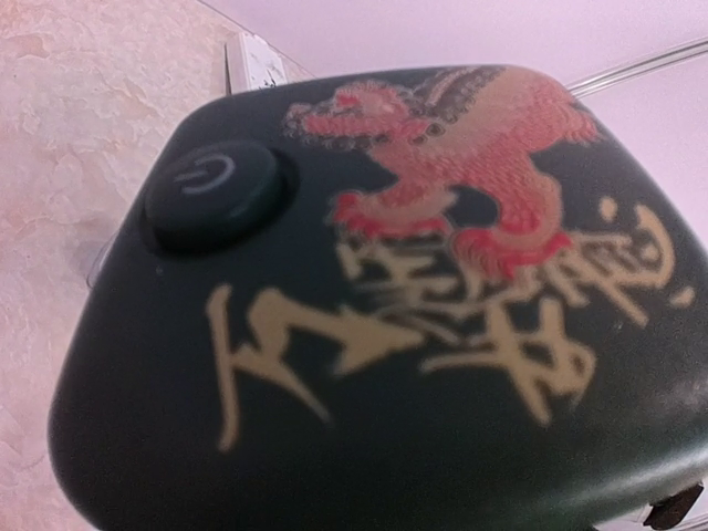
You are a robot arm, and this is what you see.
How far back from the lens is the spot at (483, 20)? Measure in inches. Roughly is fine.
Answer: It's roughly 21 in from the lens.
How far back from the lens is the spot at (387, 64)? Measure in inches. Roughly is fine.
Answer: It's roughly 25 in from the lens.
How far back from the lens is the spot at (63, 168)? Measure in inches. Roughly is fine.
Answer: It's roughly 9 in from the lens.
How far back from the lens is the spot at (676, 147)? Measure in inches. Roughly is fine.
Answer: It's roughly 24 in from the lens.
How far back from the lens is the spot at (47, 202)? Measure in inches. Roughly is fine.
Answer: It's roughly 8 in from the lens.
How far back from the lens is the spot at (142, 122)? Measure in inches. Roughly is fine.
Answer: It's roughly 12 in from the lens.
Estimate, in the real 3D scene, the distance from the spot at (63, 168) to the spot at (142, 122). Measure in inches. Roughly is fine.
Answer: Approximately 4 in.
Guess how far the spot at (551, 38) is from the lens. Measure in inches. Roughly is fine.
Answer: Close to 23 in.
